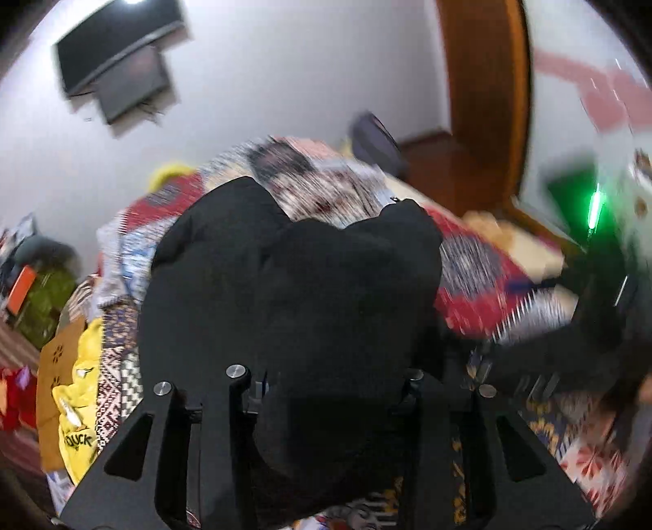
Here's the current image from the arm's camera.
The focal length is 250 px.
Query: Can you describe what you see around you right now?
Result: I'm looking at a room with a bed covered in a colourful patchwork cover, and my gripper is holding or pressing against a dark piece of fabric. A dark screen is mounted on the pale wall, and there is brown wood on the far side of the room. Assorted items are piled along the left, and a green light glows on the right.
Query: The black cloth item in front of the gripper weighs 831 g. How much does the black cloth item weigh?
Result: 831 g
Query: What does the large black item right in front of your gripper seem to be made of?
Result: It seems to be made of soft fabric.
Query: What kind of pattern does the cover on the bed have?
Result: A multicoloured patchwork
Query: How far back from the lens is pixel [484, 200]?
Result: about 46.0 inches
